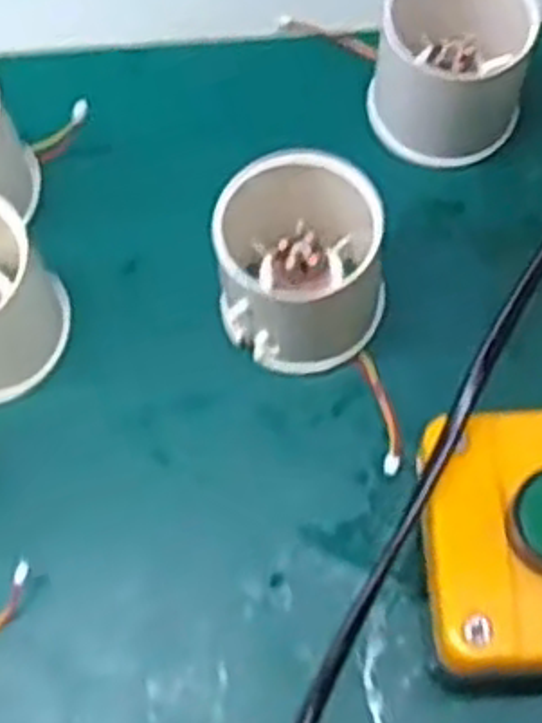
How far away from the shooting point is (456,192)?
1.247ft

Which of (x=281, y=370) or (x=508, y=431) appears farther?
(x=281, y=370)

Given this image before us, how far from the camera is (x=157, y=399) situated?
0.355 meters

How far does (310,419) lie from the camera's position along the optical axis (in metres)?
0.350

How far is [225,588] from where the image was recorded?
12.98 inches

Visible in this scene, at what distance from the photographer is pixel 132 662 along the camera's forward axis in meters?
0.323

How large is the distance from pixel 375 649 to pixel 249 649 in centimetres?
3.9

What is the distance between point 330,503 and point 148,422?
67 millimetres

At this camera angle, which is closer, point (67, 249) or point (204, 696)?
point (204, 696)

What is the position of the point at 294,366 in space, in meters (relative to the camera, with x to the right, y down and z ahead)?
(0.008, 0.002, 0.351)

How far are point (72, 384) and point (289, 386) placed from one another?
0.073 meters

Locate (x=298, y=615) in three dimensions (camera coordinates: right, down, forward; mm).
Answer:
(8, 79, 325)

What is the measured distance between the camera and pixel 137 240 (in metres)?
0.376

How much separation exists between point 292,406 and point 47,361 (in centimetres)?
8.5

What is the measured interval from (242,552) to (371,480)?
1.89 inches

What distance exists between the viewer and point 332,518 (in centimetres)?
33.6

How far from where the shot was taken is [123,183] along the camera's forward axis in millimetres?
384

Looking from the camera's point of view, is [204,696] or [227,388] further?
[227,388]

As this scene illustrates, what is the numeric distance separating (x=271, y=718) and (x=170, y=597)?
49 millimetres

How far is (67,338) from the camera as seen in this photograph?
360mm

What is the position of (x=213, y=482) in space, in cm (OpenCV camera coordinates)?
(-1.9, 4.0, 34.4)
